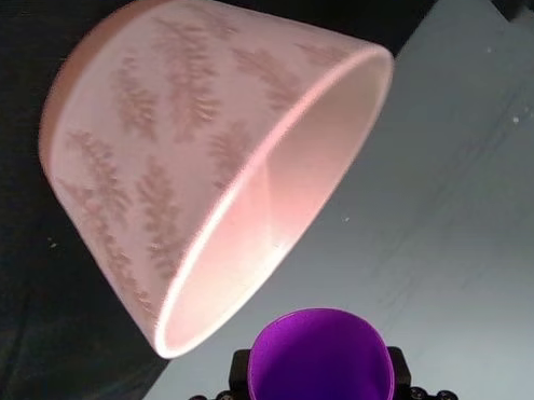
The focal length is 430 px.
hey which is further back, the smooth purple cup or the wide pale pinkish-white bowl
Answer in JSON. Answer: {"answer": "smooth purple cup"}
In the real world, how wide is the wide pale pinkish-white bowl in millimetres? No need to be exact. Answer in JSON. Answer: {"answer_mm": 95}
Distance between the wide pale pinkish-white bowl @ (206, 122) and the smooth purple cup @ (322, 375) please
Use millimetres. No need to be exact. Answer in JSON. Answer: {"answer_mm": 110}
